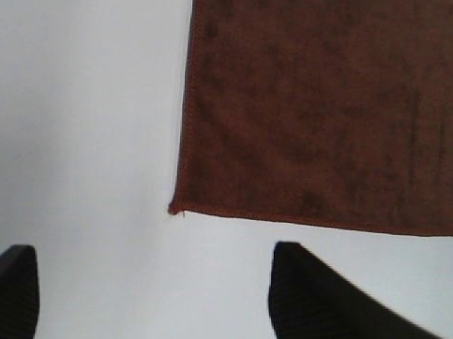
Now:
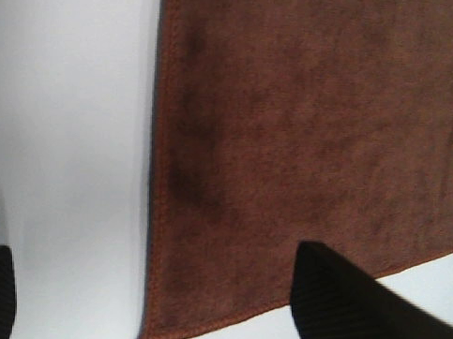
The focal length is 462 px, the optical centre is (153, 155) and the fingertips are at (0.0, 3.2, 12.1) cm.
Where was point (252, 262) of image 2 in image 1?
[250, 177]
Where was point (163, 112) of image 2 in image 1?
[192, 64]
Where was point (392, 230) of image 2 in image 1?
[366, 195]
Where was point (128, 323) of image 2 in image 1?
[166, 191]
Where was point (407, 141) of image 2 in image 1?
[370, 129]
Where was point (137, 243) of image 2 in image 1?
[174, 136]
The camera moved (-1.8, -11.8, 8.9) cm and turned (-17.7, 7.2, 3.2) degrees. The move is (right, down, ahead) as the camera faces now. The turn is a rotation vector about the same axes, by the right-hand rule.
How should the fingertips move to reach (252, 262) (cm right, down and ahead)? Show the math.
Match in image 1: (250, 177)
Lens distortion: small
Without the rotation = (250, 177) rotated by (17.7, -7.2, -3.2) degrees = (190, 28)
Parallax in y = 28 − 262 = -234 px
Pixels from centre = 28 − 155 = -127 px
Depth = (focal length × move down − pixels from centre × move ahead) ÷ parallax = (462 × (-11.8) − (-127) × 8.9) ÷ (-234) = (-5451.6 − (-1130.3)) ÷ (-234) = -4321.3 ÷ (-234) = 18.5 cm
Right of the camera = (x − centre x) × depth ÷ focal length = (252 − 153) × 18.5 ÷ 462 = 4.0 cm
Down from the camera = (y − centre y) × depth ÷ focal length = (262 − 155) × 18.5 ÷ 462 = 4.3 cm
From the fingertips = (right, down, depth) − fingertips = (4.0, 4.3, 18.5) − (0.0, 3.2, 12.1) = (4.0, 1.1, 6.4) cm
Is that point where the fingertips would close? no
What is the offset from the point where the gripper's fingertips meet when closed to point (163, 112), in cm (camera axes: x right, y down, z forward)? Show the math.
Match in image 1: (192, 64)
Lens distortion: small
Without the rotation = (192, 64) rotated by (17.7, -7.2, -3.2) degrees = (124, -100)
Parallax in y = -100 − 112 = -212 px
Pixels from centre = -100 − 155 = -255 px
Depth = (focal length × move down − pixels from centre × move ahead) ÷ parallax = (462 × (-11.8) − (-255) × 8.9) ÷ (-212) = (-5451.6 − (-2269.5)) ÷ (-212) = -3182.1 ÷ (-212) = 15.0 cm
Right of the camera = (x − centre x) × depth ÷ focal length = (163 − 153) × 15.0 ÷ 462 = 0.3 cm
Down from the camera = (y − centre y) × depth ÷ focal length = (112 − 155) × 15.0 ÷ 462 = -1.4 cm
From the fingertips = (right, down, depth) − fingertips = (0.3, -1.4, 15.0) − (0.0, 3.2, 12.1) = (0.3, -4.6, 2.9) cm
Is that point where the fingertips would close? no
